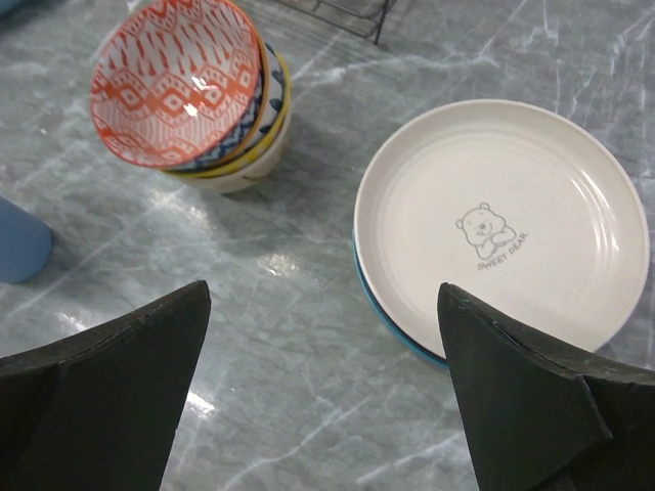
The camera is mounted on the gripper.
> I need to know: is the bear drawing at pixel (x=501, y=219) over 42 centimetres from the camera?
no
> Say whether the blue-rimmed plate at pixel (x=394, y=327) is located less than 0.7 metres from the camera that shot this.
yes
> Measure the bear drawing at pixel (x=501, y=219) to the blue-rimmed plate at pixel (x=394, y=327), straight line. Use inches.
Estimated: 4.5 inches.
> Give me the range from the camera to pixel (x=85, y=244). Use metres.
Its depth is about 0.344 metres.
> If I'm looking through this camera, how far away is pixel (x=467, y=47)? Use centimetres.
Somewhere near 37.7 centimetres.
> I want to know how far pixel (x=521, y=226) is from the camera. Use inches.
Maybe 11.7 inches.
